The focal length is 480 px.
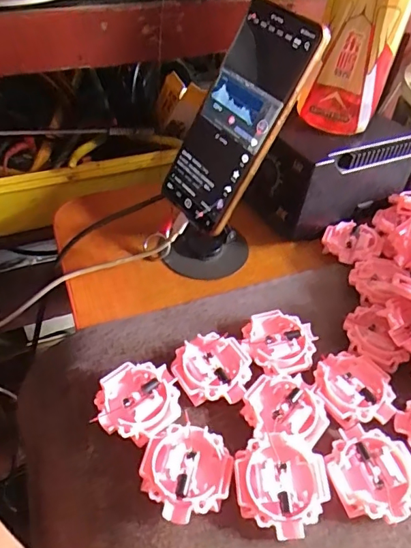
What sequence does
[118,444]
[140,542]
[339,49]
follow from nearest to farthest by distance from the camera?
[140,542], [118,444], [339,49]

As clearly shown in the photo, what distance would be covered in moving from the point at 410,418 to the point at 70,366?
0.776 feet

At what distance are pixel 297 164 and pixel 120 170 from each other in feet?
0.680

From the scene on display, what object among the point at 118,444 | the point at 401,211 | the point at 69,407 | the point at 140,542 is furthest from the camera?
the point at 401,211

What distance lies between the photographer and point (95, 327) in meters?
0.366

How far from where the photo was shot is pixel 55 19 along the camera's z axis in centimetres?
38.3

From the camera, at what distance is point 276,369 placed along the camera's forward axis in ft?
1.108

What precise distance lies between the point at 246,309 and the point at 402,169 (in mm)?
218

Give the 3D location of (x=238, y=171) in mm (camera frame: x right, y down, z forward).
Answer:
(24, -77, 354)

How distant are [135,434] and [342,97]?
12.83 inches

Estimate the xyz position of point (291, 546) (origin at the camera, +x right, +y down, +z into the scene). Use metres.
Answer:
(0.048, 0.152, 0.269)

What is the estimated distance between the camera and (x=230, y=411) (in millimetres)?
321

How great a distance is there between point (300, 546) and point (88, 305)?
0.757ft

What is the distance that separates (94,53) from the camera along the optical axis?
0.413m

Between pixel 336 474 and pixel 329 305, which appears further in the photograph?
pixel 329 305

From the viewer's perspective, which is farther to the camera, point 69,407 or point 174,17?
point 174,17

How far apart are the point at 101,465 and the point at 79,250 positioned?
0.684ft

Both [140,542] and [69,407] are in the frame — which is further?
[69,407]

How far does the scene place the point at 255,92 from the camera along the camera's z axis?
1.133 ft

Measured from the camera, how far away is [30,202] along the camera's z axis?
50.8 centimetres

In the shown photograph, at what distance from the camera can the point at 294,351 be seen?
0.347 metres

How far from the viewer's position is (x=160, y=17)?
411 mm

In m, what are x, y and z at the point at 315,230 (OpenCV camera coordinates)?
(0.106, -0.042, 0.458)
